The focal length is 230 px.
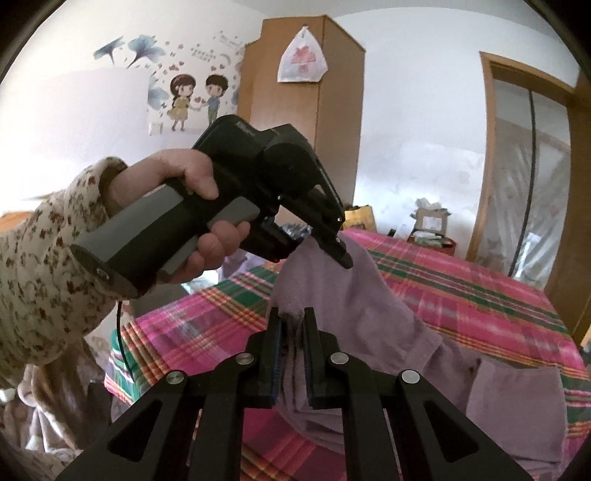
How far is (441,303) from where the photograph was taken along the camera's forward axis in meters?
0.350

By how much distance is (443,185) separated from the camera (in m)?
1.230

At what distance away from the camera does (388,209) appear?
1552 mm

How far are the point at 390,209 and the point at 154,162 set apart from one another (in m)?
1.655

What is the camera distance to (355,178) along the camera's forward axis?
1658 millimetres

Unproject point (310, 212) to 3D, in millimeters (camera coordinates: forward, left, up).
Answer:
(188, -12, 35)

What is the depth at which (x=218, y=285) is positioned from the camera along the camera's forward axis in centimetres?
36.9

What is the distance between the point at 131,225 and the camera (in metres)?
0.081

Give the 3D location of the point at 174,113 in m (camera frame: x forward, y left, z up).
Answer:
(1.209, 0.850, 0.992)

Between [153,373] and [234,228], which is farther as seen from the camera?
[153,373]

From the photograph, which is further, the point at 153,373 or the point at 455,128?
the point at 455,128

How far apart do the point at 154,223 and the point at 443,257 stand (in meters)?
0.709

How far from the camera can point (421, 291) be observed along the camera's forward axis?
1.274 feet

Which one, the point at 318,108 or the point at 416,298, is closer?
the point at 416,298

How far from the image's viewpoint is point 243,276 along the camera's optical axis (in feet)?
1.317

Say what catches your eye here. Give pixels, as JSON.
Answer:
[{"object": "wooden wardrobe", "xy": [296, 122]}, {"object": "wood-framed door", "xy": [532, 178]}, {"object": "mauve knit garment", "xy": [377, 311]}]

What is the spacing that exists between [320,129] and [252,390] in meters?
1.360

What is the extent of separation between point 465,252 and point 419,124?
36.89 inches
